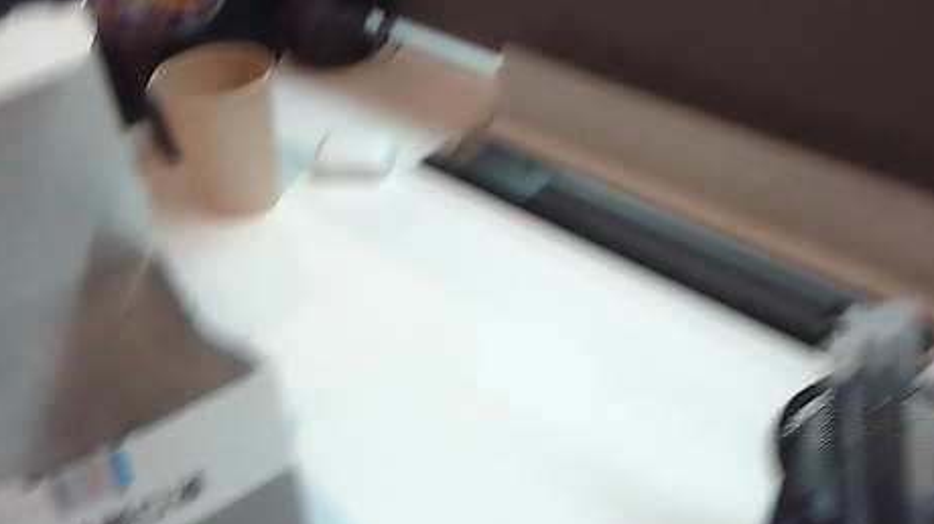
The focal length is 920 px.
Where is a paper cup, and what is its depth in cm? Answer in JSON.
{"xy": [210, 92], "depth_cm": 61.6}
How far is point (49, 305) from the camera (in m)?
0.286
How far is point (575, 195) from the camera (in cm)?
63.6
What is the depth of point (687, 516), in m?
0.432
